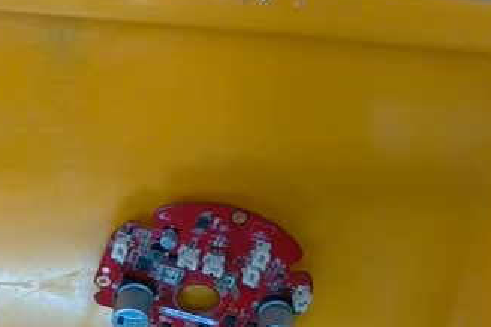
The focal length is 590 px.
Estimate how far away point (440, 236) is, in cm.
26.1
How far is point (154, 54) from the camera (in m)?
0.226
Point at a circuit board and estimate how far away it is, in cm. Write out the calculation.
Pixel: (231, 260)
Edges: (96, 279), (310, 279)
Size in the image = 310 - 96 = 214 px
Physical size ~ 9.2 cm
Depth = focal length * physical size / size in the image = 590 * 9.2 / 214 = 25.4 cm
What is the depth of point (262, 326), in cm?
24.7
